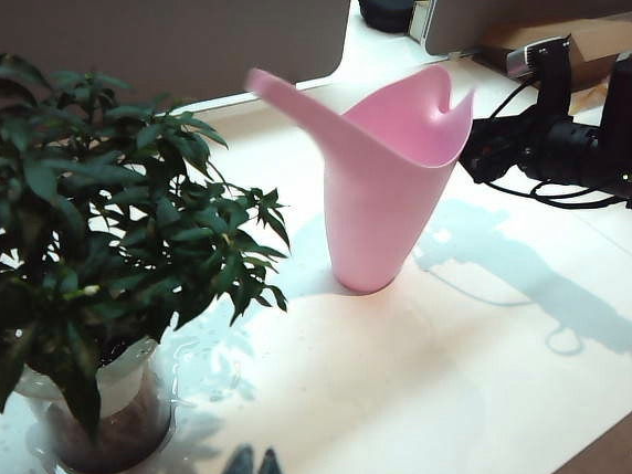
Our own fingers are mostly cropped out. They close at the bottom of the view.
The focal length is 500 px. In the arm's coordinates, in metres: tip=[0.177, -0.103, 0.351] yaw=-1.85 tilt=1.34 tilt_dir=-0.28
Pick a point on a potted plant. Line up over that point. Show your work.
Potted plant: at (88, 288)
Spot straight below the gripper: below the image
Offset right in the image ≈ -0.064 m
Offset up in the image ≈ 0.075 m
Image right, in the arm's axes = (cos(yaw), sin(yaw)) = (cos(-1.85), sin(-1.85)) = (-0.276, -0.961)
Image up, in the arm's axes = (-sin(yaw), cos(yaw)) = (0.961, -0.276)
Move = offset right · image right + offset up · image up = -0.064 · (-0.276, -0.961) + 0.075 · (0.961, -0.276) = (0.090, 0.041) m
New position = tip + move = (0.177, -0.103) + (0.090, 0.041) = (0.267, -0.062) m
Distance to move = √(0.090² + 0.041²) = 0.099 m
Lined up already (within 0.02 m)? 0.099 ≥ 0.02, so no
